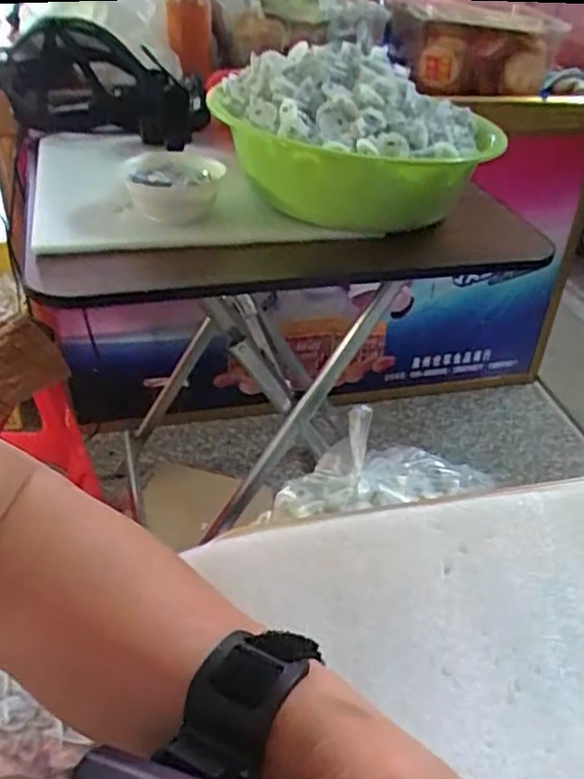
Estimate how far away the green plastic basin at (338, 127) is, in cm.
77.0
